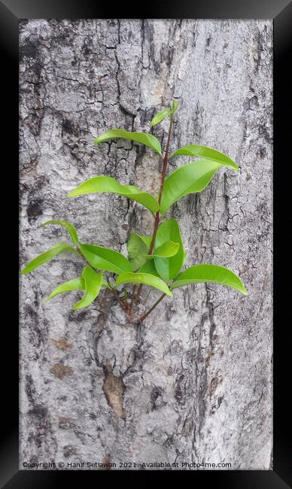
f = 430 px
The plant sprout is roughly 156 millimetres across.
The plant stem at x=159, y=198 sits 337 millimetres from the camera.
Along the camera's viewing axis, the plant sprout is 340 millimetres out.
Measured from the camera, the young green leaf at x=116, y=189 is 317 millimetres away.
